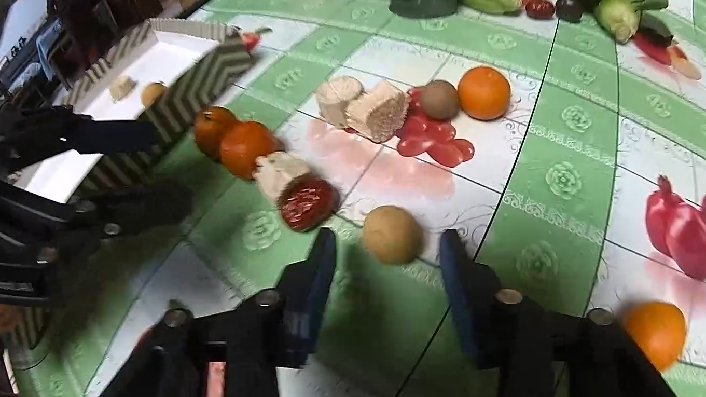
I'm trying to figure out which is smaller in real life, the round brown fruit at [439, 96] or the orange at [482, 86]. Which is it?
The round brown fruit
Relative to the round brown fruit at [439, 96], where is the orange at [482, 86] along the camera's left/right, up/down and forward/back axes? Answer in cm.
Right 2.3cm, up 0.5cm and back 0.4cm
